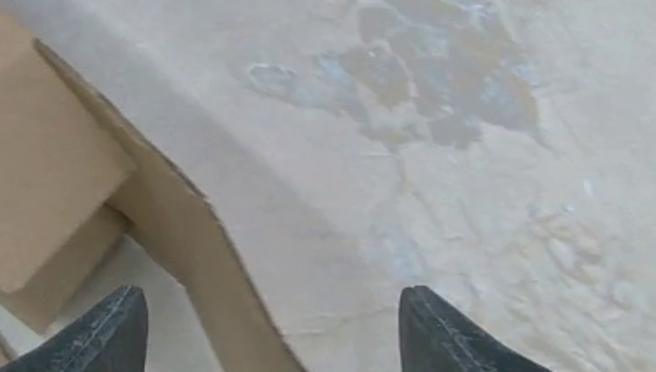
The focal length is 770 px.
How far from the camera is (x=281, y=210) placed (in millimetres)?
275

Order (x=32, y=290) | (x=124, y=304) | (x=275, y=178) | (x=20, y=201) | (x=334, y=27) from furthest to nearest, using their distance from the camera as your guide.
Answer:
(x=334, y=27), (x=275, y=178), (x=32, y=290), (x=20, y=201), (x=124, y=304)

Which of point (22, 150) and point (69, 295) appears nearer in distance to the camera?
point (22, 150)

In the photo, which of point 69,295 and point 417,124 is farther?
point 417,124

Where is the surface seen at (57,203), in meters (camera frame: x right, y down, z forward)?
(-0.063, 0.004, 0.175)

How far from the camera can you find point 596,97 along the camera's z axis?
1.032 ft

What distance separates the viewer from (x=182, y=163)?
0.27 m

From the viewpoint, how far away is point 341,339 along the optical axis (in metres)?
0.27

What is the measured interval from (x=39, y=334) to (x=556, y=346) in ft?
0.60

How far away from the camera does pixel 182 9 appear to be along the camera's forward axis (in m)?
0.29

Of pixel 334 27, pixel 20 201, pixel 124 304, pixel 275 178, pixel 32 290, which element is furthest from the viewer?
pixel 334 27

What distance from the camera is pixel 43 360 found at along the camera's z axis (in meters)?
0.10

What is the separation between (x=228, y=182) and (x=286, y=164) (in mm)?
22

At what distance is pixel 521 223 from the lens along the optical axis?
0.29 metres

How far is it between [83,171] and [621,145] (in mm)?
218

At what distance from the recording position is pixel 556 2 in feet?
1.06

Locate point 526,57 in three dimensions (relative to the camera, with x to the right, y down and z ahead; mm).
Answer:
(78, -51, 313)

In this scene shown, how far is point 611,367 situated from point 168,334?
0.16 m

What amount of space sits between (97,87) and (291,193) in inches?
3.14

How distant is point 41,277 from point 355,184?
0.377ft

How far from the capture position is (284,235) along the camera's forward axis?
273mm

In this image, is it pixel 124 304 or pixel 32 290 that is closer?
pixel 124 304

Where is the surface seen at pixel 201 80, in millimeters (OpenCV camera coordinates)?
(-47, -39, 283)
